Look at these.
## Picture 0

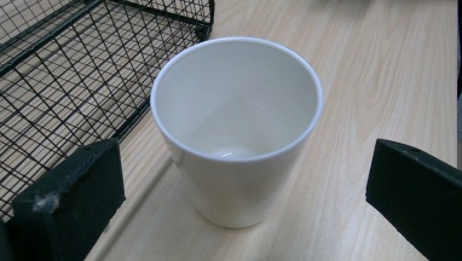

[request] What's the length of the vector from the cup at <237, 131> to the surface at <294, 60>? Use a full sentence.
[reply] The segment joining the cup at <237, 131> and the surface at <294, 60> has a length of 7.4 centimeters.
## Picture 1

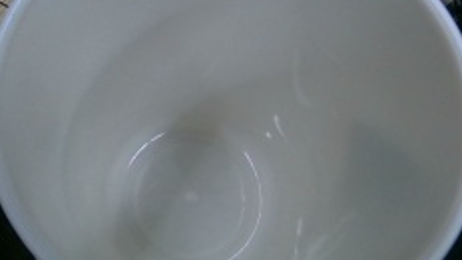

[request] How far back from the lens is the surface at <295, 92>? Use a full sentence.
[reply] The camera is separated from the surface at <295, 92> by 9.4 centimeters.
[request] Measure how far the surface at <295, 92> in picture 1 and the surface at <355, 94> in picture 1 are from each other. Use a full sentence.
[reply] The surface at <355, 94> in picture 1 lies at a distance from the surface at <295, 92> in picture 1 of about 1.6 centimeters.
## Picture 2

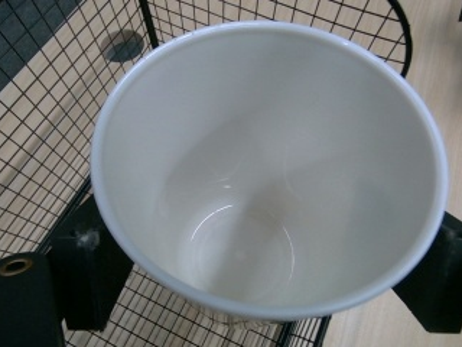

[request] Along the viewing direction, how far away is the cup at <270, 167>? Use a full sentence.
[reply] Looking through the camera, the cup at <270, 167> is about 10.8 centimeters away.
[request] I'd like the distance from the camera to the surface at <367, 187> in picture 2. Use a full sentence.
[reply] The surface at <367, 187> in picture 2 sits 7.5 centimeters from the camera.
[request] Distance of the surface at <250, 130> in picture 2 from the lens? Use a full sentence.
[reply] The estimated depth of the surface at <250, 130> in picture 2 from the camera is 9.5 centimeters.
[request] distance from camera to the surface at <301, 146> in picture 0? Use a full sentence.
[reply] The surface at <301, 146> in picture 0 is at a depth of 10.5 centimeters.
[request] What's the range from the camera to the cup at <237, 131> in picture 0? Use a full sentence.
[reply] The range from the camera to the cup at <237, 131> in picture 0 is 18.6 centimeters.
